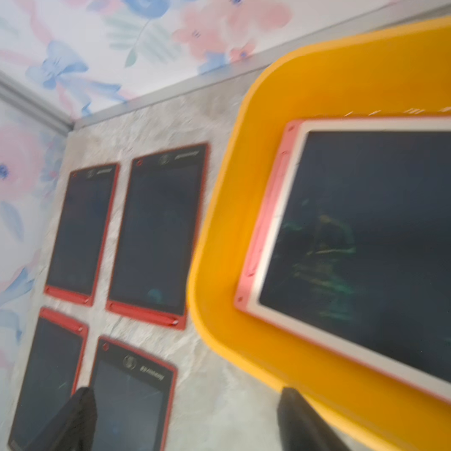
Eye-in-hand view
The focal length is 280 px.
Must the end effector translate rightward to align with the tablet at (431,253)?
Yes
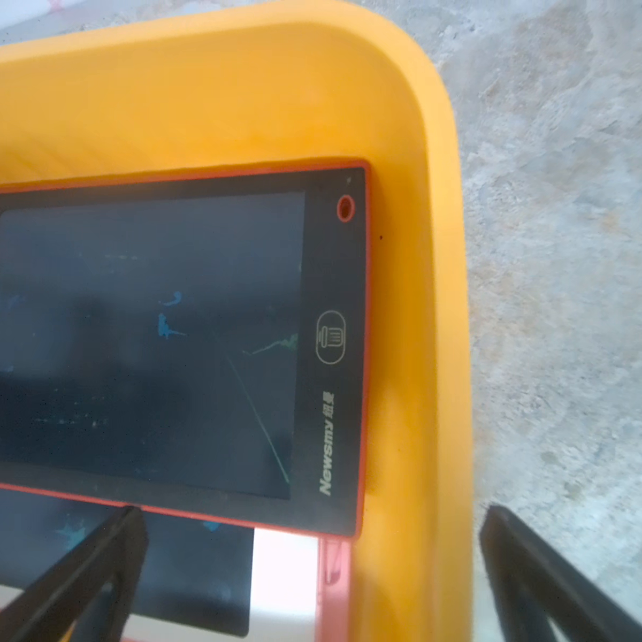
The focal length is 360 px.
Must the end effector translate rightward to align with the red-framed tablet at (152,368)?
No
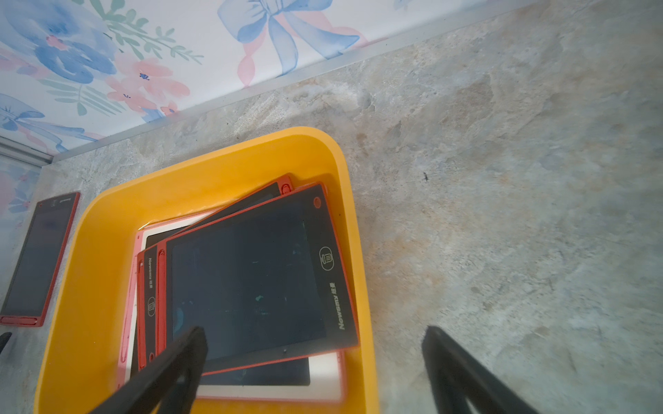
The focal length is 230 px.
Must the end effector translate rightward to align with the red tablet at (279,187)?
No
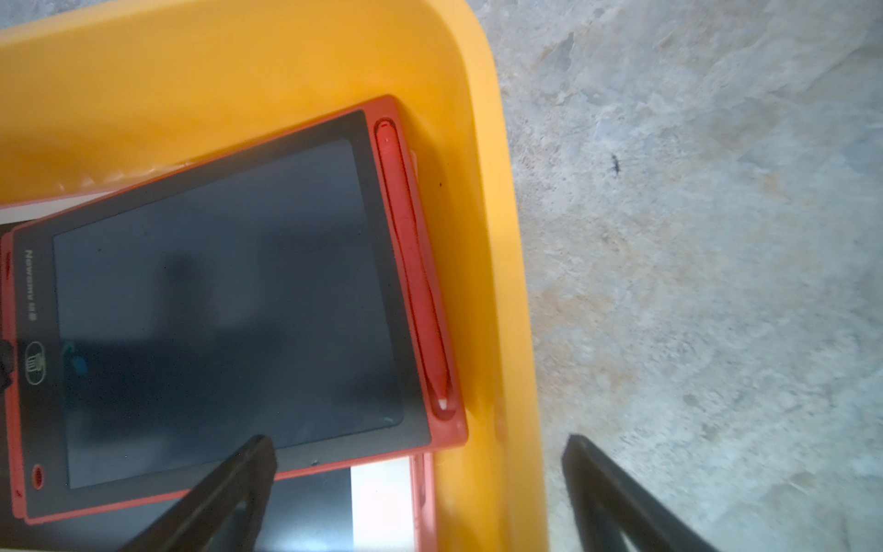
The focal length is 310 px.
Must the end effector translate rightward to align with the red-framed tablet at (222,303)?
No
